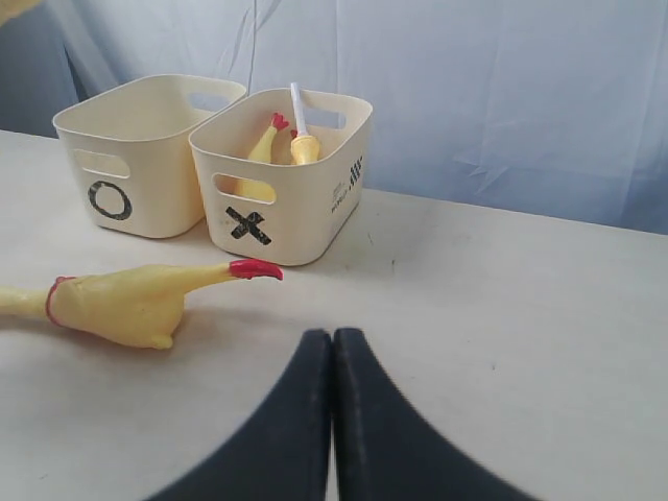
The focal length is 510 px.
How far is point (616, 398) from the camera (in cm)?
47.4
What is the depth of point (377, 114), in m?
0.879
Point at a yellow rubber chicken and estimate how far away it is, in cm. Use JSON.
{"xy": [128, 307], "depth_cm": 47.9}
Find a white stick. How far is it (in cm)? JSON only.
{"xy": [295, 93], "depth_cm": 74.3}
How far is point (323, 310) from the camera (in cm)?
56.9
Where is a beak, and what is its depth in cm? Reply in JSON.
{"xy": [244, 268], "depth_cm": 48.6}
